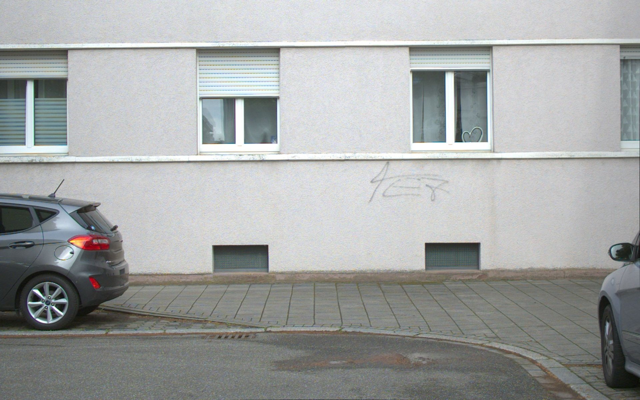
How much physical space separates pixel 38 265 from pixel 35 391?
155 inches

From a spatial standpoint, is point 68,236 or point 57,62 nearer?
point 68,236

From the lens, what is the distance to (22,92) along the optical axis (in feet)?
55.2

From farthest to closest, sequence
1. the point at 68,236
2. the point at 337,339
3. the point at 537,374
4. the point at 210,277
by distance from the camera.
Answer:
the point at 210,277, the point at 68,236, the point at 337,339, the point at 537,374

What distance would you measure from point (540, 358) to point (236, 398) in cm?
322

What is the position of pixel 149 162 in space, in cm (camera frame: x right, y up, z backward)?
(-239, 47, -1624)

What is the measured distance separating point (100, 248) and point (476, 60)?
6.57 metres

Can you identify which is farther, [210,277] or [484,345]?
[210,277]

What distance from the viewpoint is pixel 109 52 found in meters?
16.2

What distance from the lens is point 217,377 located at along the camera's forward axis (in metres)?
9.01

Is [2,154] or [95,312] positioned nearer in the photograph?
[95,312]

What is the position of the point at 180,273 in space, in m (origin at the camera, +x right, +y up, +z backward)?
(-1.95, -1.09, -16.24)

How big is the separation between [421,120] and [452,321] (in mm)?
4862

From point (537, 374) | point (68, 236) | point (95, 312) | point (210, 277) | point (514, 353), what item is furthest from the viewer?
point (210, 277)

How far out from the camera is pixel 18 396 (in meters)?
8.15

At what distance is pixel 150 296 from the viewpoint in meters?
15.0

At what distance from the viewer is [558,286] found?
615 inches

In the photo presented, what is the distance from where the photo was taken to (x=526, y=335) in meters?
11.3

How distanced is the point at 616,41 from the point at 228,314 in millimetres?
7001

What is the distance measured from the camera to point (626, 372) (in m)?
8.09

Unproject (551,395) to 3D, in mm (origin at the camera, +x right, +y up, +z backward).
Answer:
(1696, -1442, -8305)

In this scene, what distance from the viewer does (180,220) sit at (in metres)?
16.3

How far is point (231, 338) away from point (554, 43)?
278 inches
